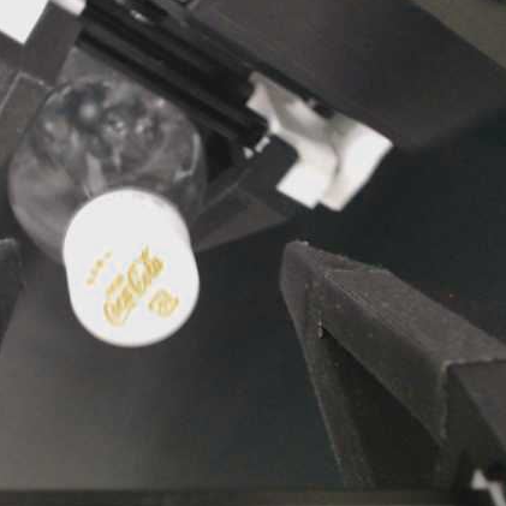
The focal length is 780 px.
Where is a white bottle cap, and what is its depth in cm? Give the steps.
Pixel: (130, 285)
Edge pixels: (108, 191), (150, 344)
Apparent size = √((150 − 108)² + (344 − 191)²) = 159 px
Actual size ≈ 3.9 cm
Depth = focal length × actual size ÷ apparent size = 780 × 3.9 ÷ 159 = 19.1 cm
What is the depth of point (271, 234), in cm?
39.1
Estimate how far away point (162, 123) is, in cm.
25.5
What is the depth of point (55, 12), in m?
0.218
